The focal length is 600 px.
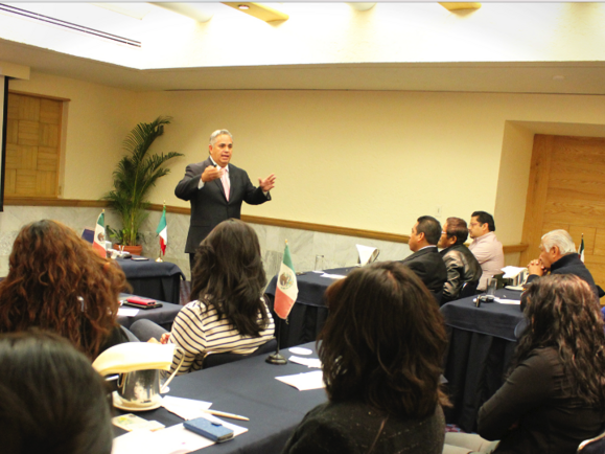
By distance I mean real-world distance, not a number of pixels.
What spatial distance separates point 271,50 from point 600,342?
505 cm

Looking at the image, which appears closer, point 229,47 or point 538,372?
point 538,372

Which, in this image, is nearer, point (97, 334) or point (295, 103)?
point (97, 334)

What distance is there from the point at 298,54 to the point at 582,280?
4596 millimetres

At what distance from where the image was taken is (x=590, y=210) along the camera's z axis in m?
7.00

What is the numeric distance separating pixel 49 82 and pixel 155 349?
24.1 ft

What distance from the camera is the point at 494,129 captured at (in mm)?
6598

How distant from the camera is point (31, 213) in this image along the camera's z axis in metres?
8.12

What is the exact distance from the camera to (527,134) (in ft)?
23.4

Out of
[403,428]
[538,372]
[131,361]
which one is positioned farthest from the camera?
[538,372]

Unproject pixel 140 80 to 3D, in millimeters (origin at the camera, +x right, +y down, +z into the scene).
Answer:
(-2217, -2008, 8213)

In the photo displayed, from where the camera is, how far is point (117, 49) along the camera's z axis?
7270mm

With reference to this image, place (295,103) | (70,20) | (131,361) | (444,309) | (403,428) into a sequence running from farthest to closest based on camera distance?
1. (295,103)
2. (70,20)
3. (444,309)
4. (131,361)
5. (403,428)

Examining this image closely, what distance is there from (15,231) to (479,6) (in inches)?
247

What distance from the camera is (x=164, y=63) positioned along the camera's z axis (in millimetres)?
7260

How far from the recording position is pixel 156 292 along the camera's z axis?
5227 mm

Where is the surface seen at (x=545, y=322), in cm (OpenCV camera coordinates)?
(85, 34, 215)

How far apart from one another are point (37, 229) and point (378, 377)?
1215 millimetres

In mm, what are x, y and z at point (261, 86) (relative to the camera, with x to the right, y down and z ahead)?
(-536, -1840, 7906)

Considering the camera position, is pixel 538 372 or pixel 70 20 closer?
pixel 538 372

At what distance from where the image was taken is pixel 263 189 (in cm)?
509

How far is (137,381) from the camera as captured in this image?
178 centimetres

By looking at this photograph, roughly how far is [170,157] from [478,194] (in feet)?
15.0
